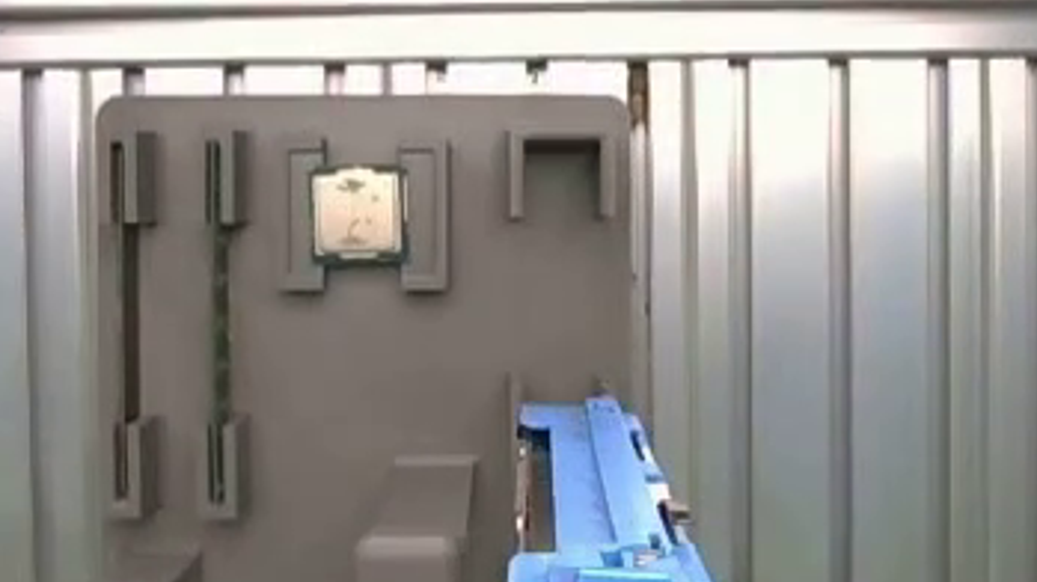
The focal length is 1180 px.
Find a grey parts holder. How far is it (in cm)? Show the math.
Location: (343, 283)
Opposite edges: (98, 383), (630, 379)
Apparent size = √((630 − 98)² + (383 − 379)²) = 532 px
Physical size ≈ 20.4 cm
Depth = focal length × physical size / apparent size = 1180 × 20.4 / 532 = 45.2 cm
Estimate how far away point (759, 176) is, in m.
0.469
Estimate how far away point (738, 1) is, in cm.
46.7
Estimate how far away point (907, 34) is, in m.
0.467
